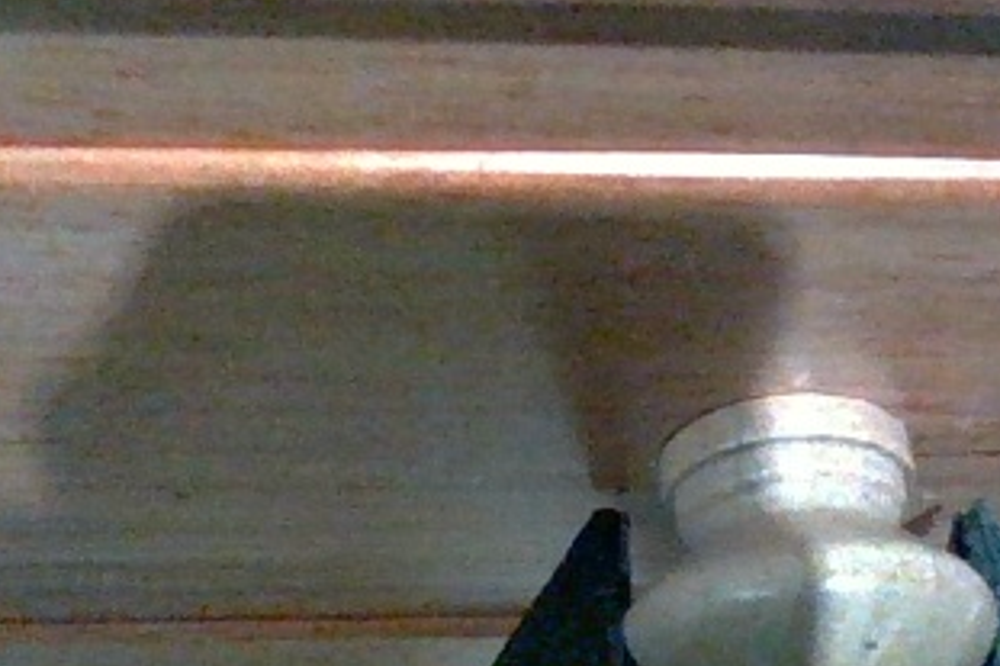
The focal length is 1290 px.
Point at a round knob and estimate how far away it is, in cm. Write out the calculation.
Position in the image: (808, 625)
Endpoints: (636, 661), (901, 521)
Size in the image = √((901 − 636)² + (661 − 521)²) = 300 px
True size ≈ 1.8 cm
Distance = focal length × true size ÷ size in the image = 1290 × 1.8 ÷ 300 = 7.7 cm
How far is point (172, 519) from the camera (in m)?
0.10
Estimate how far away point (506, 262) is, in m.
0.07
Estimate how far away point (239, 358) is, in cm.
7.7
